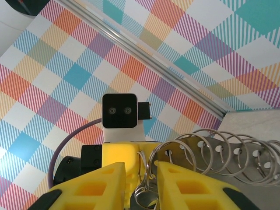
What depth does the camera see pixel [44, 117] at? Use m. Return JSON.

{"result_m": 0.696}

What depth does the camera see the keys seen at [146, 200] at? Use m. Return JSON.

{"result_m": 0.121}

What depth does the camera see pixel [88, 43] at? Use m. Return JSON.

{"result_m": 0.756}

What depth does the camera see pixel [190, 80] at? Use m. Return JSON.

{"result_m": 0.769}

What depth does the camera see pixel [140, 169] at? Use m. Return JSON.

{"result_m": 0.113}

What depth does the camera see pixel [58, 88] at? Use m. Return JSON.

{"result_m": 0.717}

